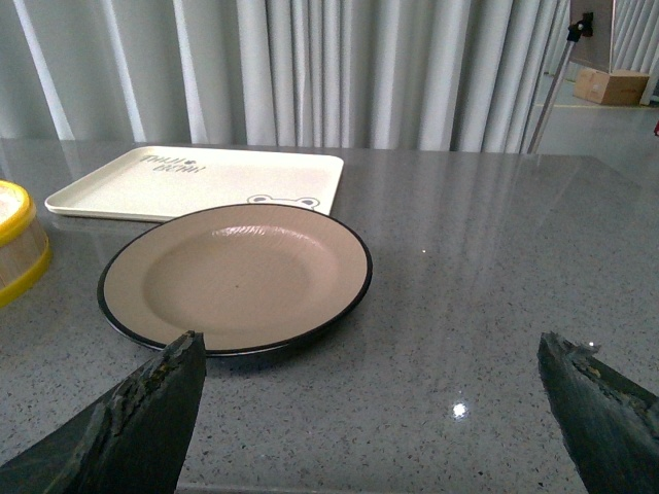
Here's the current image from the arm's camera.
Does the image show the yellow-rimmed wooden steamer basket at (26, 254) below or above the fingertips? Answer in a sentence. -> In the image, the yellow-rimmed wooden steamer basket at (26, 254) is above the fingertips.
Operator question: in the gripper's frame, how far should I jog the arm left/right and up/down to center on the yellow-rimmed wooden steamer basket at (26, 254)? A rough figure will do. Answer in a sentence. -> The sideways and vertical offset from the gripper's axis to the yellow-rimmed wooden steamer basket at (26, 254) is 297 mm left and 125 mm down.
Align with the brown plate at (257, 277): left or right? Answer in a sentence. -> The side of the gripper that the brown plate at (257, 277) is on is the left.
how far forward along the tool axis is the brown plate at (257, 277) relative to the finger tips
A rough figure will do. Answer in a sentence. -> Measured along the approach axis, the fingertips are short of the brown plate at (257, 277) by 244 mm.
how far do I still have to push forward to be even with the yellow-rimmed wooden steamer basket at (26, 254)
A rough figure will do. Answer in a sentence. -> Measured along the approach axis, the fingertips are short of the yellow-rimmed wooden steamer basket at (26, 254) by 256 mm.
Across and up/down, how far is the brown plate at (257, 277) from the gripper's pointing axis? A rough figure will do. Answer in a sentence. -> To center the brown plate at (257, 277) on the tool axis, the gripper moves 76 mm left and 143 mm down.
